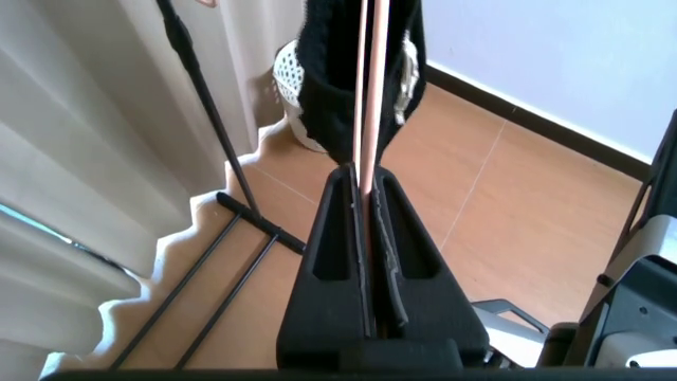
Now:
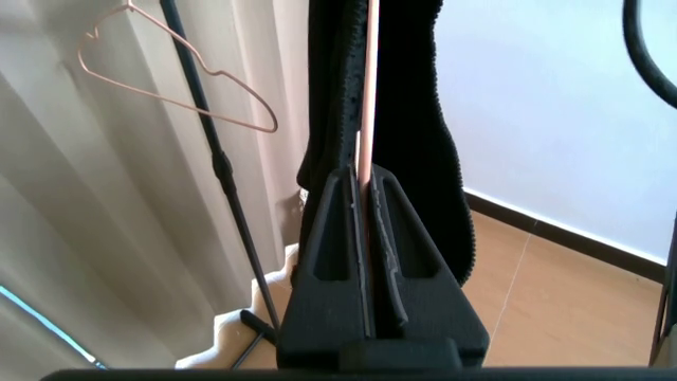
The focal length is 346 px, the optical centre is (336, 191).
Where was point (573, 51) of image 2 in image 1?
out of view
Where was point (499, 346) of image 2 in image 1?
[462, 226]
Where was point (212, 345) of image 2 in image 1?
[190, 225]
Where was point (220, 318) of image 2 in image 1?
[196, 199]
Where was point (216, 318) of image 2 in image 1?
[192, 199]
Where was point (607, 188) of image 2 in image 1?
[593, 74]
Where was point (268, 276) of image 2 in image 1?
[241, 158]
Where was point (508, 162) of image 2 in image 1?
[498, 41]
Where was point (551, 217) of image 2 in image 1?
[530, 103]
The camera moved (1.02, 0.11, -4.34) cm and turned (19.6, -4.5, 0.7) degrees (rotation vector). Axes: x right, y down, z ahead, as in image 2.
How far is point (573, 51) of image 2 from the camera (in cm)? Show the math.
In image 1: out of view, so can't triangulate
Depth by eye: about 104.9 cm
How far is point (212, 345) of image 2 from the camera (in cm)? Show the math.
In image 1: (190, 225)
Lens distortion: small
Without the rotation = (190, 225) rotated by (-19.6, 4.5, -0.7) degrees = (210, 353)
Parallax in y = 353 - 345 = 8 px, too small to triangulate
Depth by eye: about 125.0 cm
